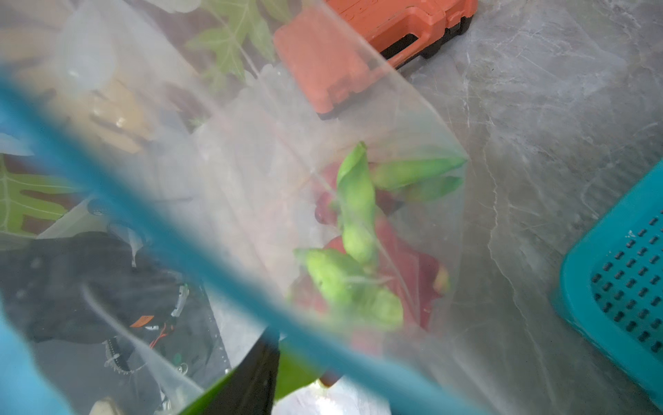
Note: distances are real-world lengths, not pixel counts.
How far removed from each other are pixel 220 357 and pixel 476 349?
0.283 m

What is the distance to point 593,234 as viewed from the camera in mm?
144

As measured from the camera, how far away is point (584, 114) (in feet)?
0.894

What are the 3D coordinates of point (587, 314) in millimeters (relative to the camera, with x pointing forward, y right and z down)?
(133, 148, 57)

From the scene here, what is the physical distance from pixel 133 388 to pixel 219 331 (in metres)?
0.125

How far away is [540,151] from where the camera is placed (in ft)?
0.888

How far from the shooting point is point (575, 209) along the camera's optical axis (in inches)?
9.51

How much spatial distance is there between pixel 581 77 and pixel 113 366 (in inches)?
27.43

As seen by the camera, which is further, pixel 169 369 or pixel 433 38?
pixel 433 38

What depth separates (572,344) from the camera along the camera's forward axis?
207 millimetres

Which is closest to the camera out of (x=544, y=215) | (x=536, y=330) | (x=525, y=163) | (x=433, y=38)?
(x=536, y=330)

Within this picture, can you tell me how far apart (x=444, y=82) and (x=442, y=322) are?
0.301 metres

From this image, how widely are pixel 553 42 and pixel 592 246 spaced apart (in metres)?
0.323

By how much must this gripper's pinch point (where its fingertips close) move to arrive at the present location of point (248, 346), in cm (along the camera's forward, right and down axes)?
(18.4, -9.9, 10.5)

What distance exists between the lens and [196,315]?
30.4 cm

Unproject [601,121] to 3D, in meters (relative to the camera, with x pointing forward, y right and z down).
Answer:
(0.265, 0.311, -0.092)

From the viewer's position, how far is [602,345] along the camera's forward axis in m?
0.128

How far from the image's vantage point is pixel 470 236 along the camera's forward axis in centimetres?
25.9

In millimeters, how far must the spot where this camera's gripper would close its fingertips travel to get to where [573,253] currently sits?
160

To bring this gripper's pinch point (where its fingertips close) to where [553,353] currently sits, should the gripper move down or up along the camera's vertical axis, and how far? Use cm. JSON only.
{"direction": "down", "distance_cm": 7.2}

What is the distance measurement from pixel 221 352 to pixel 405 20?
0.483 meters

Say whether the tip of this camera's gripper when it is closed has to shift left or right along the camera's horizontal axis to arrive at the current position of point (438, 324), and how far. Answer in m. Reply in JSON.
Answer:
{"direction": "right", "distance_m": 0.110}

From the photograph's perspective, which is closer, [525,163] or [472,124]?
[525,163]

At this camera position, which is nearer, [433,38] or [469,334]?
[469,334]

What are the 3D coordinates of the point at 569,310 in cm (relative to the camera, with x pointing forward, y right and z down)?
(13.9, 14.3, 5.8)

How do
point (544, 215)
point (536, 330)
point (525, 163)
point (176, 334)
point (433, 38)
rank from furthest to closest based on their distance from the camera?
1. point (433, 38)
2. point (176, 334)
3. point (525, 163)
4. point (544, 215)
5. point (536, 330)

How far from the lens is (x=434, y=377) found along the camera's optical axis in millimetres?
224
